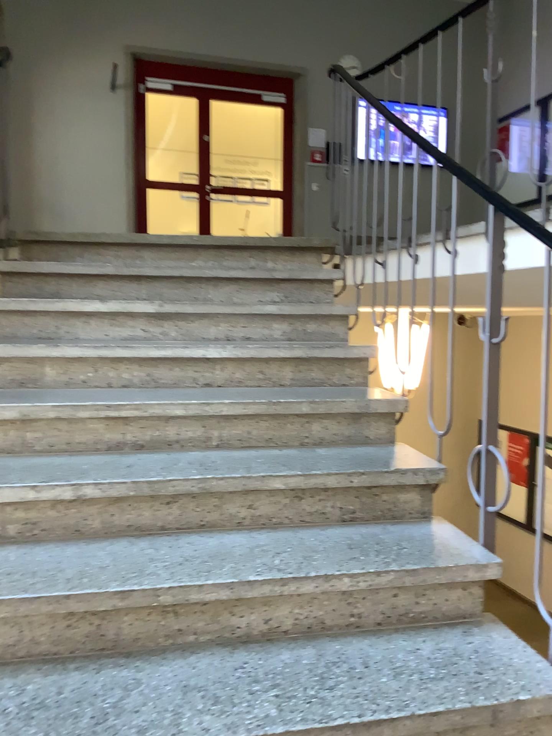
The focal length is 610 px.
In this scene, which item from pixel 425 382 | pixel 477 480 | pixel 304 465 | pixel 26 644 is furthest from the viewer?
pixel 425 382

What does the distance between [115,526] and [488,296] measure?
119 cm

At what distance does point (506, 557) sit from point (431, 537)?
0.20 meters

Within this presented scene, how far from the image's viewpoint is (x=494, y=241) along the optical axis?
167cm

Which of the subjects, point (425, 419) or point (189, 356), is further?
point (189, 356)

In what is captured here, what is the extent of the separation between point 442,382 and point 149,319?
4.07ft

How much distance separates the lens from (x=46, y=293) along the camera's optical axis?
2.60 meters

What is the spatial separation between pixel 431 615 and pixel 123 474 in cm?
92

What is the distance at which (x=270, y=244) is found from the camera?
322 cm

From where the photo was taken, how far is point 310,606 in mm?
1499

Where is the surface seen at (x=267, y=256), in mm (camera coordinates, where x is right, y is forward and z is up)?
(-37, 3082, 523)

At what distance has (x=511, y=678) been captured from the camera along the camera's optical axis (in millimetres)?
1327

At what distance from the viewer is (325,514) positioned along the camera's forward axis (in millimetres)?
1803

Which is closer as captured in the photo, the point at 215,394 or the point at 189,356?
the point at 215,394

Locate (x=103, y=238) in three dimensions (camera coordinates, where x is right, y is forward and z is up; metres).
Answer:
(-0.89, 3.20, 0.63)

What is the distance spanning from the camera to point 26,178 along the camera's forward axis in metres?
3.48

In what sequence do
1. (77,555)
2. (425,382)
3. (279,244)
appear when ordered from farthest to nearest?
1. (279,244)
2. (425,382)
3. (77,555)

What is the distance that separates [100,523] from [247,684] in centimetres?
62

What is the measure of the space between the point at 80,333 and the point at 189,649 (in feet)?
4.55

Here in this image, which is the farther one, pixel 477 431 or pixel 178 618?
pixel 477 431

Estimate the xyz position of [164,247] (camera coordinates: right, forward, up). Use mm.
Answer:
(-562, 3107, 571)

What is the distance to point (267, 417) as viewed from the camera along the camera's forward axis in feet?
6.72

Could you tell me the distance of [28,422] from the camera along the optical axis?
1919mm
